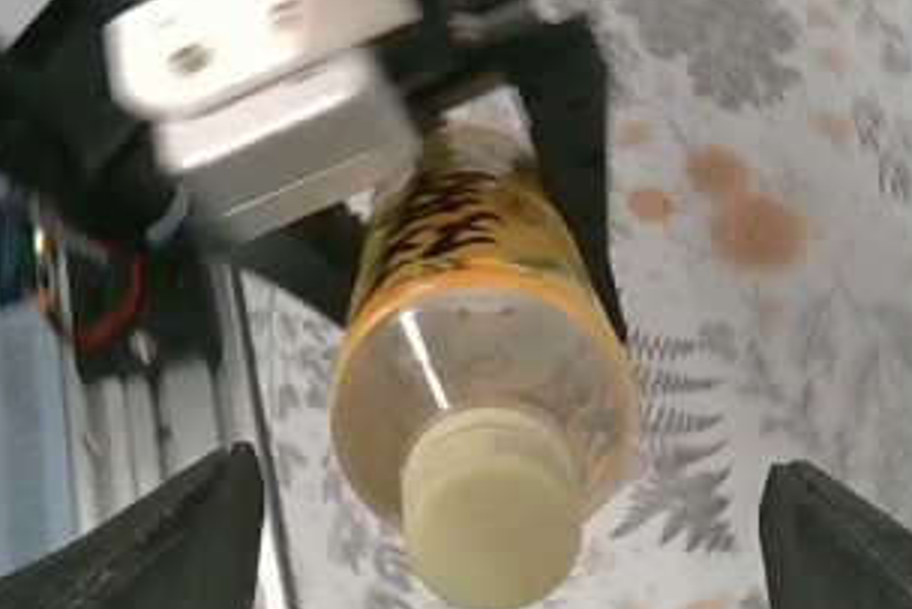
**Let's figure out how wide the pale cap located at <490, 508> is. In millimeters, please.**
About 32mm

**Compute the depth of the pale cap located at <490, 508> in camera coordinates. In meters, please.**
About 0.193m

